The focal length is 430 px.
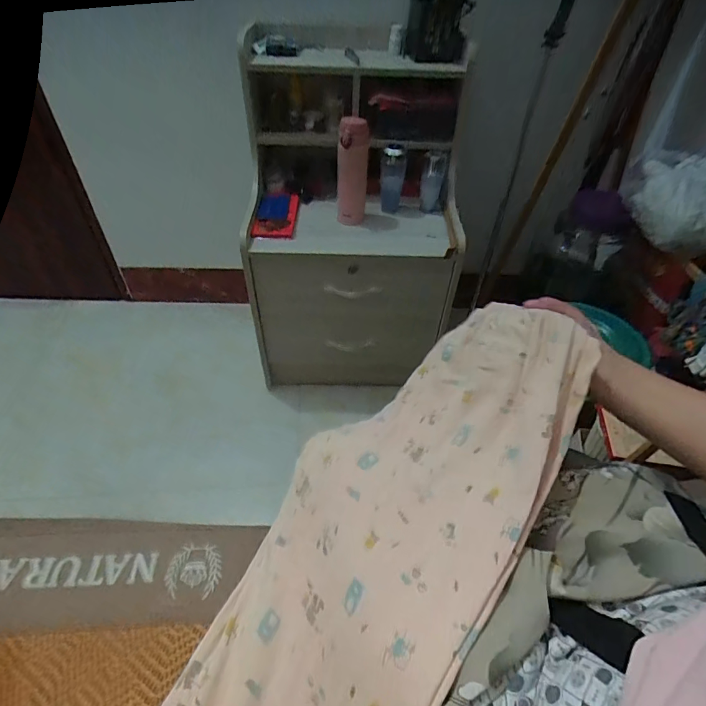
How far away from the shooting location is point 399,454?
47.8 cm

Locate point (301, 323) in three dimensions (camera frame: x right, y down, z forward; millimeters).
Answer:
(-136, -77, 1132)

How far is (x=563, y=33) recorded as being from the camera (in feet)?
2.326

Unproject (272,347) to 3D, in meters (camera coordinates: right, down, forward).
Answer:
(-0.220, -0.015, 1.189)

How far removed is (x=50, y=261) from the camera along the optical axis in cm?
154.3

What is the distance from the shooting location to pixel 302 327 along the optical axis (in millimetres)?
1144

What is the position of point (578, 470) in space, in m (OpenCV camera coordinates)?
(0.226, 0.119, 0.435)

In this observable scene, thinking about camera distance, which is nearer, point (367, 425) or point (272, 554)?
point (272, 554)

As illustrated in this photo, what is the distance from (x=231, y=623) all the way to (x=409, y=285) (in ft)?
2.597

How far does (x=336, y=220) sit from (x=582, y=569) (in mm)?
861

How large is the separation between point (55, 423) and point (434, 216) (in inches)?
46.21

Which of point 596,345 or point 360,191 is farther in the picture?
point 360,191

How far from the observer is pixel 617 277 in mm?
1098

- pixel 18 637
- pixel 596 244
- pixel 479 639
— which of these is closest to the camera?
pixel 479 639

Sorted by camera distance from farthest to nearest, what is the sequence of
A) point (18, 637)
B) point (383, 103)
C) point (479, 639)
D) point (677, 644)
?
1. point (383, 103)
2. point (18, 637)
3. point (479, 639)
4. point (677, 644)

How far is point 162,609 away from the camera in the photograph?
1.422 ft

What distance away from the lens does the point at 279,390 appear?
1.262 meters

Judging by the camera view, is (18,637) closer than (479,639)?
No

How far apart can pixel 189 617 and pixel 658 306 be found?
3.938ft

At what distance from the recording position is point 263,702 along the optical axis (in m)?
0.370

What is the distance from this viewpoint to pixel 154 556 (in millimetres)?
469

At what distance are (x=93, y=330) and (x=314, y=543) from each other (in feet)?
4.196

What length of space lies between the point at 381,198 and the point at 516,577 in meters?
0.898
